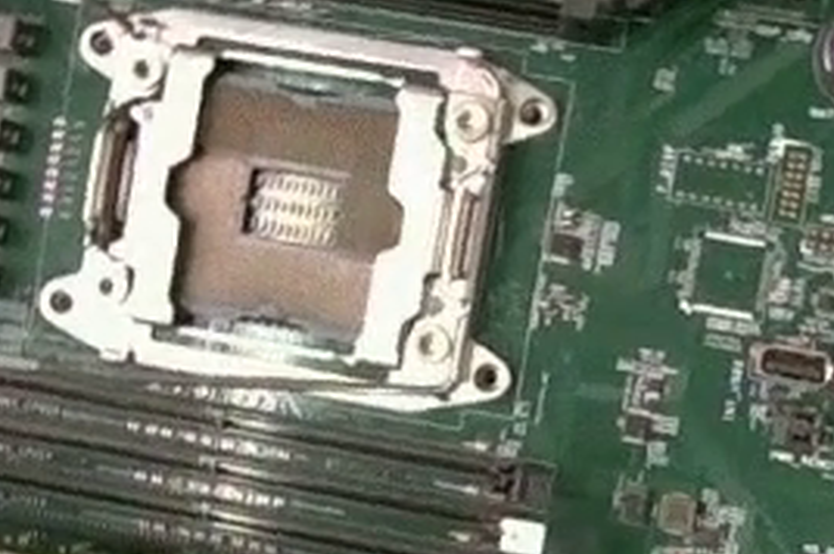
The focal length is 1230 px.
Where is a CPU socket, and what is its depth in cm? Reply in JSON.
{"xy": [287, 225], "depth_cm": 25.9}
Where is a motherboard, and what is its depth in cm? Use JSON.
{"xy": [234, 365], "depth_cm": 26.1}
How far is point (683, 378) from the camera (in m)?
0.257
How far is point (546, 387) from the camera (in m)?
0.259
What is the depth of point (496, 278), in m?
0.259
